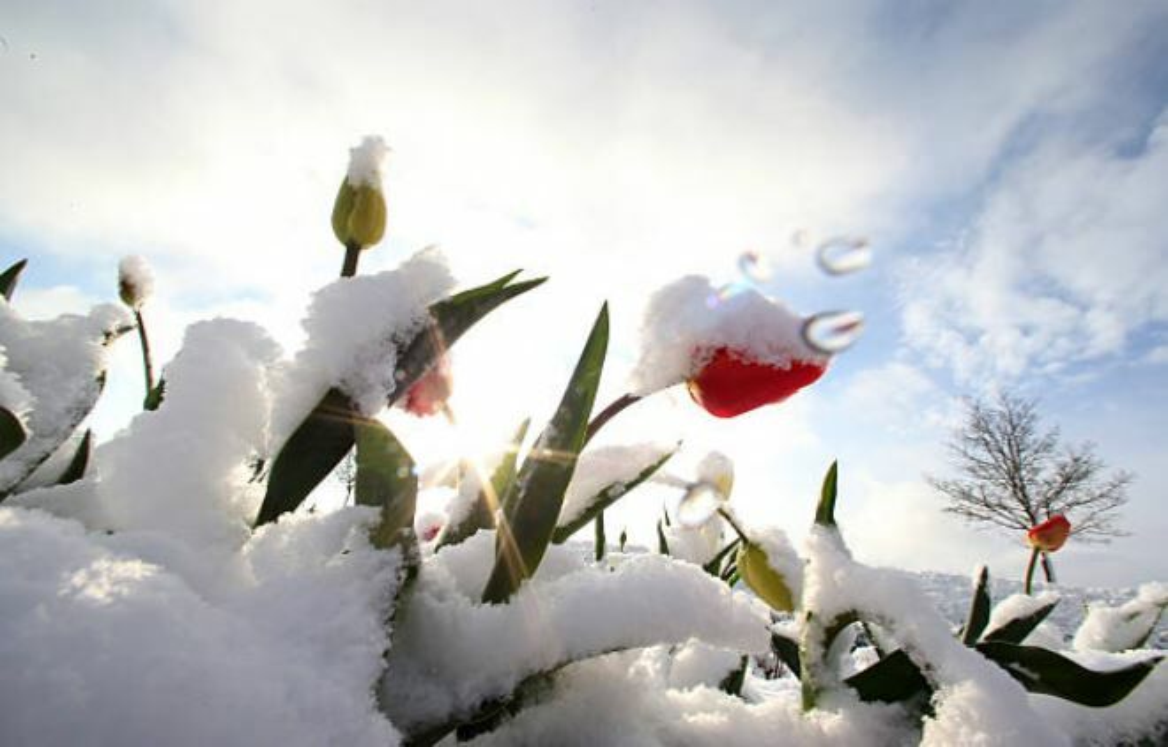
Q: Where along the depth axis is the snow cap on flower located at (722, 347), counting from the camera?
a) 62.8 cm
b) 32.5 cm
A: b) 32.5 cm
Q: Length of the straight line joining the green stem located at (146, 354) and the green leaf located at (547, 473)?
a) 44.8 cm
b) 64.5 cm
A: a) 44.8 cm
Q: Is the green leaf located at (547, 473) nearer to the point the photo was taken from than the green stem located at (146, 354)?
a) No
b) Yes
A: b) Yes
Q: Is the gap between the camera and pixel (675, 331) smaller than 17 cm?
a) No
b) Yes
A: a) No
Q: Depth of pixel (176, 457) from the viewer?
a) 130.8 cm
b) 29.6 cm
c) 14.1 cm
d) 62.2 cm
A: b) 29.6 cm
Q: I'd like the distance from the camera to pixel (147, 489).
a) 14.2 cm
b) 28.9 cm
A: b) 28.9 cm
